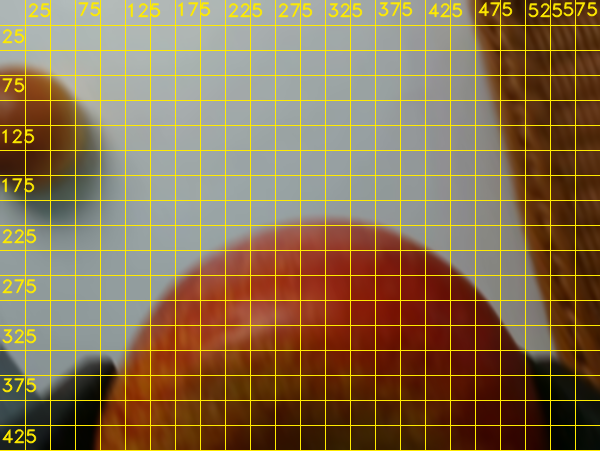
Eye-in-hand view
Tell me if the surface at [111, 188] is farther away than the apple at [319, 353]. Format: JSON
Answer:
{"result": true}
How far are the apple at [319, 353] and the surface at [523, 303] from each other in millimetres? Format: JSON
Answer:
{"result_mm": 288}
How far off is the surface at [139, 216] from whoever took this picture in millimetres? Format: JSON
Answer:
{"result_mm": 366}
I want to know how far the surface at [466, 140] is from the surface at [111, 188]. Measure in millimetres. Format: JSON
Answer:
{"result_mm": 210}
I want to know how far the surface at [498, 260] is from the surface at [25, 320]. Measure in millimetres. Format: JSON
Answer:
{"result_mm": 281}
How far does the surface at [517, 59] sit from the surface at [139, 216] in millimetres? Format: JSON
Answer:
{"result_mm": 225}
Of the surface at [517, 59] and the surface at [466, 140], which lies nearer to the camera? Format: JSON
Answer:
{"result": "surface at [517, 59]"}
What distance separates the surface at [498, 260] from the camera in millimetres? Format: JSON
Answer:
{"result_mm": 348}
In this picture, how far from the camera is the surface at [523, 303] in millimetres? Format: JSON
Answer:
{"result_mm": 347}
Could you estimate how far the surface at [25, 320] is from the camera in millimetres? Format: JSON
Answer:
{"result_mm": 371}
